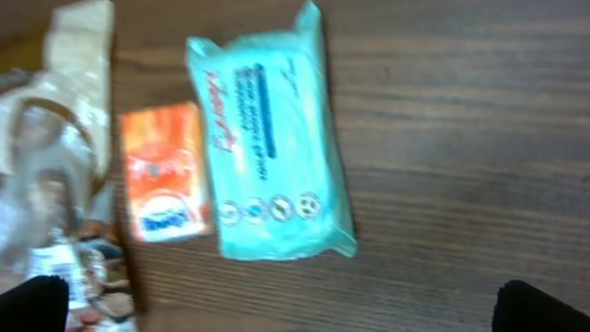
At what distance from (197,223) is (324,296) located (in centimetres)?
8.1

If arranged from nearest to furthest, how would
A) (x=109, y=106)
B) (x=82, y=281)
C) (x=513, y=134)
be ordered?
(x=513, y=134) < (x=82, y=281) < (x=109, y=106)

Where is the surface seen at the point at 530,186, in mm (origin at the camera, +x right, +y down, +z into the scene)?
(112, 10, 217)

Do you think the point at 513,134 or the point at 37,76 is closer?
the point at 513,134

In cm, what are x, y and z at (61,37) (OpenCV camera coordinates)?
(-15.7, -8.6, 28.9)

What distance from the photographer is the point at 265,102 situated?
0.765 feet

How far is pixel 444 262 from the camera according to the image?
0.758ft

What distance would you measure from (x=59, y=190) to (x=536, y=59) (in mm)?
280

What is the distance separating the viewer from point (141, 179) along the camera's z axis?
256 mm

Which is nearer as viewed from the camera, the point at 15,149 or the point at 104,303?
the point at 104,303

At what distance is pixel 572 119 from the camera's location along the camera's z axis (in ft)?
0.688

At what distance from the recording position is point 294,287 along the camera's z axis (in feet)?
0.844

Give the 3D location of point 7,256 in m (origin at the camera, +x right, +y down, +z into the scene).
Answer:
(-0.193, 0.061, 0.296)

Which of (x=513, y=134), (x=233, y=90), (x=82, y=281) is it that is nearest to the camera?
(x=513, y=134)

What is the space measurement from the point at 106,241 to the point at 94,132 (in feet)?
0.232

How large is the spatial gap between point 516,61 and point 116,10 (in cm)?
24.5

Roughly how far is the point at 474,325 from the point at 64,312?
19.6 centimetres

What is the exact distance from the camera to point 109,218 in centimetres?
28.8

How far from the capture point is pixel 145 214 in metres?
0.255

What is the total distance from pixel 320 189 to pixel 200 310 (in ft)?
0.376

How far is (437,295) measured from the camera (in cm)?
23.3

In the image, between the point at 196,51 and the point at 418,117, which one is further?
the point at 196,51

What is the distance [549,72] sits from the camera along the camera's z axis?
0.212 m
